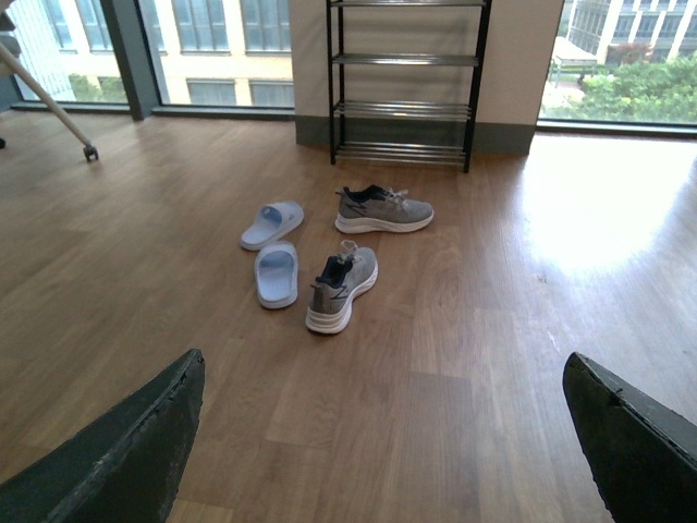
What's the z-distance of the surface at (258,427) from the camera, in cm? 67.1 centimeters
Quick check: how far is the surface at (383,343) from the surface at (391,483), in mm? 271 millimeters
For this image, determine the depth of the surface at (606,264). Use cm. 106.3 centimeters
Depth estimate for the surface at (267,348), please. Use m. 0.811 meters
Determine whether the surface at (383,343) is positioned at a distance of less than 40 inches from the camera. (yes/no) yes
